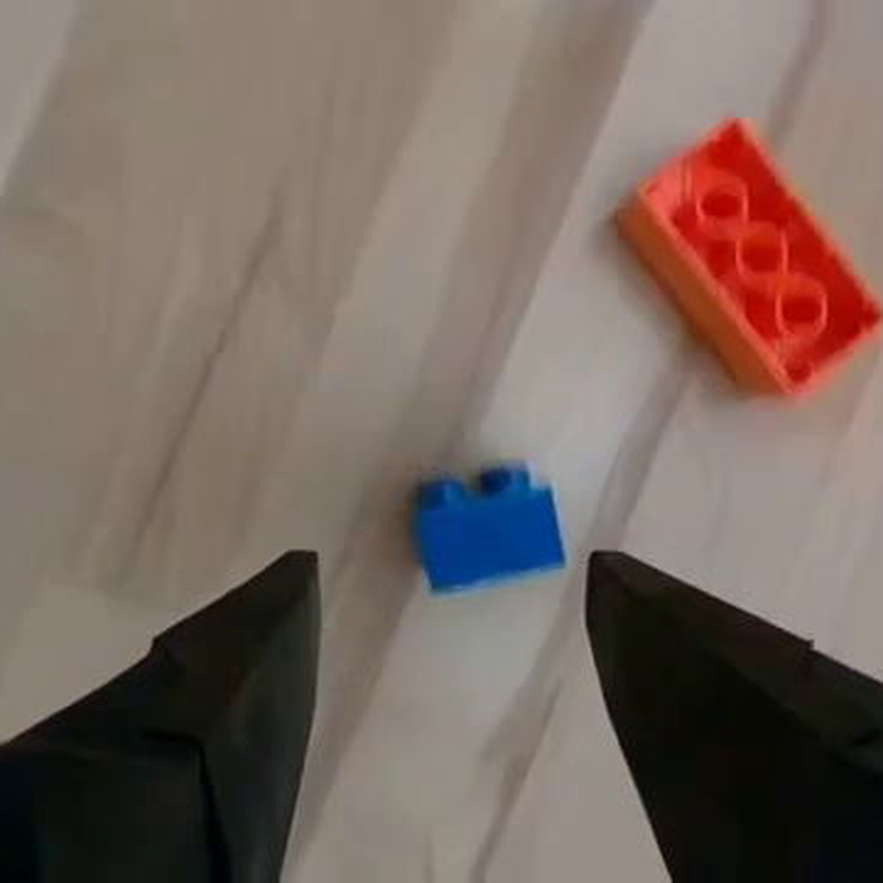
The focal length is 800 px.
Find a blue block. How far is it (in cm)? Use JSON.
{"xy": [489, 535], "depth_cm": 18.2}
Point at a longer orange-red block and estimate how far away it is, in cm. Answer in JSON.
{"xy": [766, 290], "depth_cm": 19.5}
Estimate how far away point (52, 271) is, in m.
0.209
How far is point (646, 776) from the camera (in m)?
0.087
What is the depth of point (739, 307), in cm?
20.1
